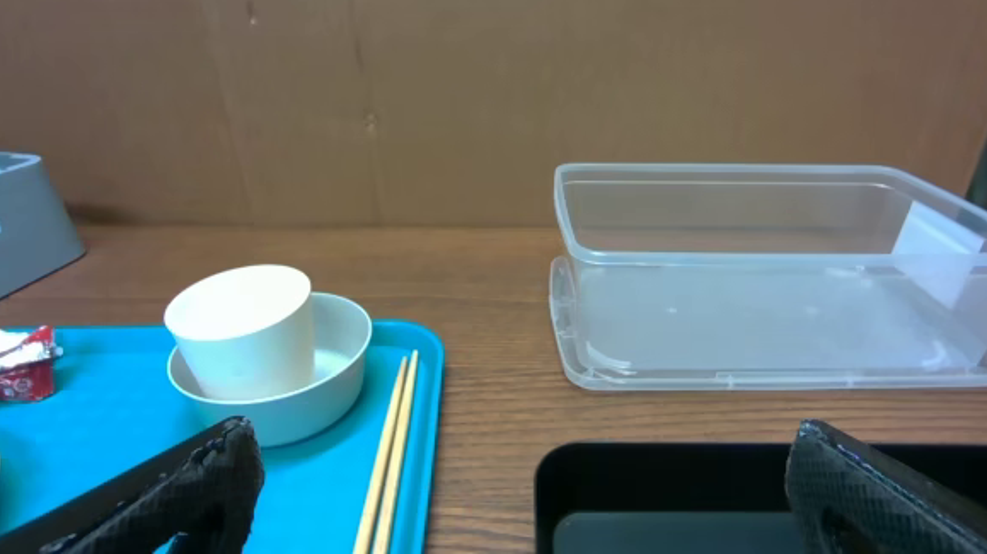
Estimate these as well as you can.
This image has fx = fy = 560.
(1) how much further does the gripper need to advance to be level with the small white bowl near (x=294, y=415)
Give it in cm.
Solution: about 17.8 cm
(2) If the gripper moves 10 cm in the direction it points, is it still short of the teal tray near (x=74, y=437), or not? Answer yes or no.
Solution: yes
(3) Is the white cup near (x=237, y=317) beyond where the jaws end up after a 50 cm advance along their pointing direction? Answer yes or no.
Solution: no
(4) On which side, left or right, of the fingers is the small white bowl near (x=294, y=415)?
Solution: left
(5) Is the gripper currently to the right of the white cup near (x=237, y=317), so that it must move left? Answer yes or no.
Solution: yes
